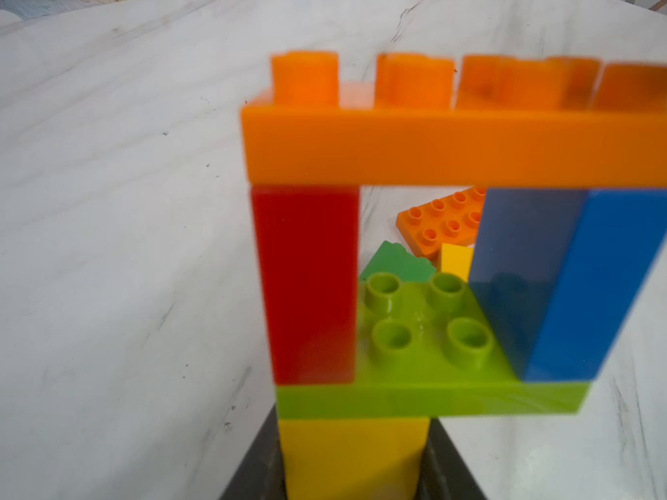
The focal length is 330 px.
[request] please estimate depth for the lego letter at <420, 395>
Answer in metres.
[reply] approximately 0.065 metres
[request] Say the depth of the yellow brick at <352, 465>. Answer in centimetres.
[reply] approximately 7.7 centimetres
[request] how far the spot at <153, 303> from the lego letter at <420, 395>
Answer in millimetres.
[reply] approximately 156 millimetres
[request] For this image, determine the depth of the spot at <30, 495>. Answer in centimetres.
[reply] approximately 13.4 centimetres
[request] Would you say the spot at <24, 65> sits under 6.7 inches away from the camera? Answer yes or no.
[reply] no
